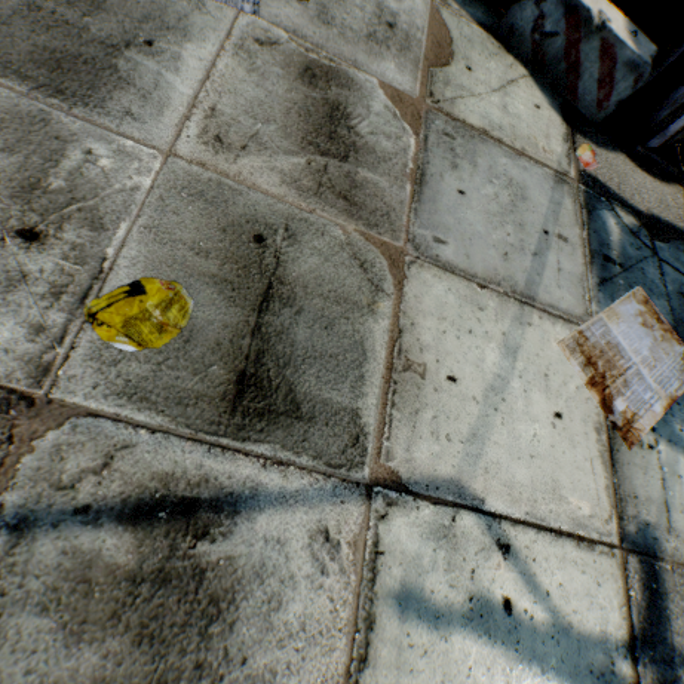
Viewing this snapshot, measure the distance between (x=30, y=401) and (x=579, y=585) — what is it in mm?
3642

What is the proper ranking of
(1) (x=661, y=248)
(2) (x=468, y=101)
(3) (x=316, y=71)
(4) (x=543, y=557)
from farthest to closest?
(1) (x=661, y=248) → (2) (x=468, y=101) → (3) (x=316, y=71) → (4) (x=543, y=557)

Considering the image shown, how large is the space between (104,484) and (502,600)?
8.18 ft

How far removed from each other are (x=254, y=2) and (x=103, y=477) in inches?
172

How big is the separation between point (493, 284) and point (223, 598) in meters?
3.15

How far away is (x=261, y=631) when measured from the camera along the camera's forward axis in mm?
2523

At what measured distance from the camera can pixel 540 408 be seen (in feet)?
12.6

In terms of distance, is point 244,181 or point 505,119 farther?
point 505,119

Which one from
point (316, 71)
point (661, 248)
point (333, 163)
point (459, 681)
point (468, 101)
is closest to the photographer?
point (459, 681)

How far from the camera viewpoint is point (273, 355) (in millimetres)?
3111

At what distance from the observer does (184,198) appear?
10.8 ft

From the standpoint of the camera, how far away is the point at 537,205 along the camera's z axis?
4.89 m

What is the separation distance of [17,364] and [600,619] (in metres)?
3.98

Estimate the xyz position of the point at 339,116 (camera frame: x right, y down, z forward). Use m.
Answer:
(-0.02, -2.06, 4.22)

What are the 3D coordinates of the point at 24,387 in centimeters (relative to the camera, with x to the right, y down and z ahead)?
(-165, 23, 250)

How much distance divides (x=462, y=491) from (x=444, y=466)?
20 cm

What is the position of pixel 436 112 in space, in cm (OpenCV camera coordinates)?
(99, -241, 483)

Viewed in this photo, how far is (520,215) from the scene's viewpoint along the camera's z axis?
15.4 ft

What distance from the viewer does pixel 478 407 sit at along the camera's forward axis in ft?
11.8

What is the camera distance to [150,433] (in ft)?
8.72

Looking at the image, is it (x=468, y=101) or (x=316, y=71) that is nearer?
(x=316, y=71)

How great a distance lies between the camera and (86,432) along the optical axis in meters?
2.54
